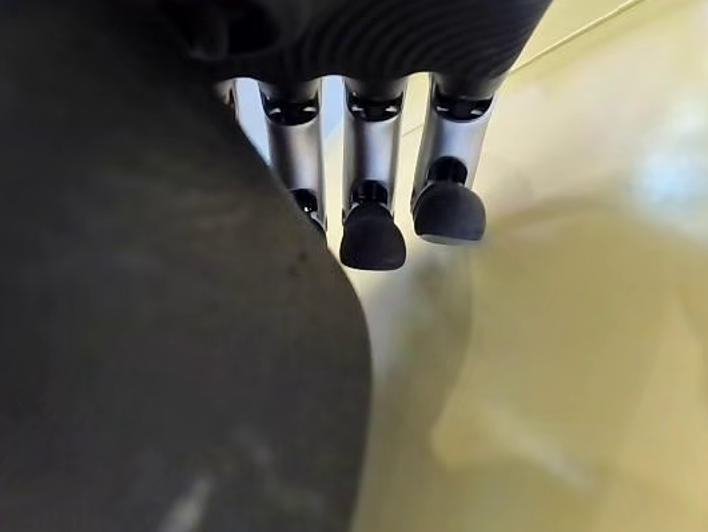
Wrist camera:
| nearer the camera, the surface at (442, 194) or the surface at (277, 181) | The surface at (277, 181) |
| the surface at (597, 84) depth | 16.2 cm |
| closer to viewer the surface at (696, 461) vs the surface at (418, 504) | The surface at (696, 461) |
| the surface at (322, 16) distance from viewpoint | 6.4 cm |
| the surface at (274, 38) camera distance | 6.2 cm |
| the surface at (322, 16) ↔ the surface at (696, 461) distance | 10.2 cm |
